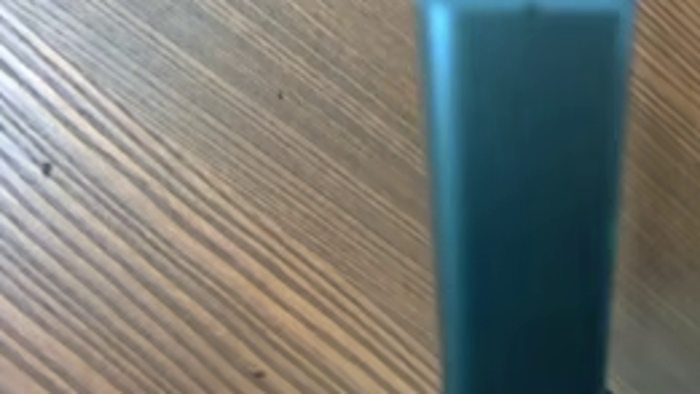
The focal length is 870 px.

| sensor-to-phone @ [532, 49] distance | 1.8 inches. |
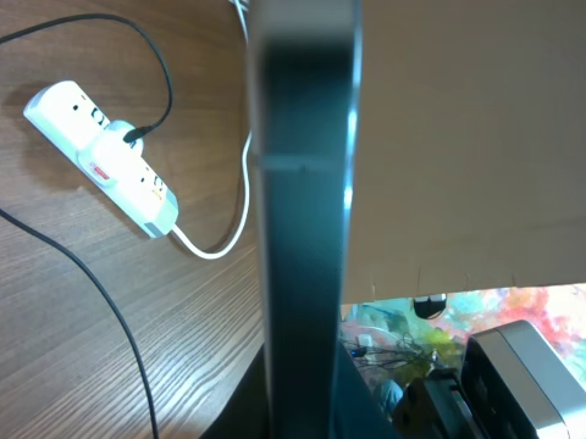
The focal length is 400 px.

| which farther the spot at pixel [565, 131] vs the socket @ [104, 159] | The spot at pixel [565, 131]. |
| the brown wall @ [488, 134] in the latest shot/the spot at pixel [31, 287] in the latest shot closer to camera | The spot at pixel [31, 287] in the latest shot. |
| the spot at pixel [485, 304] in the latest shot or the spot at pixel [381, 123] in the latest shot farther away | The spot at pixel [485, 304] in the latest shot. |
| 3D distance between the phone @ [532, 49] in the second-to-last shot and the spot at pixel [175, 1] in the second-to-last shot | 10.6 inches. |
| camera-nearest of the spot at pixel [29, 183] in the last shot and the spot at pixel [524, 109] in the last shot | The spot at pixel [29, 183] in the last shot. |
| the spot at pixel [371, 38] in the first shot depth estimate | 11.7 inches. |
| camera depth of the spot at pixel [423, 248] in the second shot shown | 36.5 inches. |
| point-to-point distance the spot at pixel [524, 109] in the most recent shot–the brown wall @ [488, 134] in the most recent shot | 3.1 inches. |
